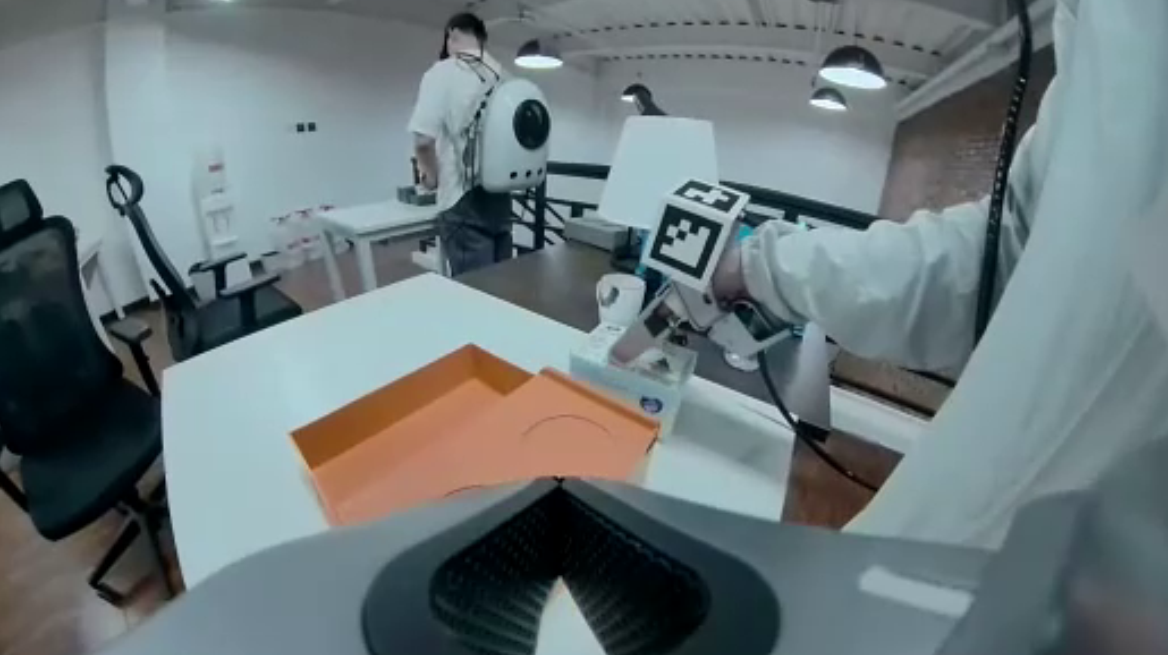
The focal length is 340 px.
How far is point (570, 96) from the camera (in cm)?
413.5
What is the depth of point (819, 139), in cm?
298.8
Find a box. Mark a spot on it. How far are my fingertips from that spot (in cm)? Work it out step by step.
Where the fingertips would meet: pixel (562, 479), depth ~ 11.0 cm
Box: pixel (654, 384), depth ~ 34.7 cm
Forward = object depth - fingertip depth = 34.7 - 11.0 = 23.7 cm
Right of the fingertips ~ 11.4 cm
Down from the fingertips ~ 1.2 cm
Total distance = sqrt(forward**2 + right**2 + down**2) = sqrt(23.7**2 + 11.4**2 + 1.2**2) = 26.3 cm
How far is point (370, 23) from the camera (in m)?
2.408
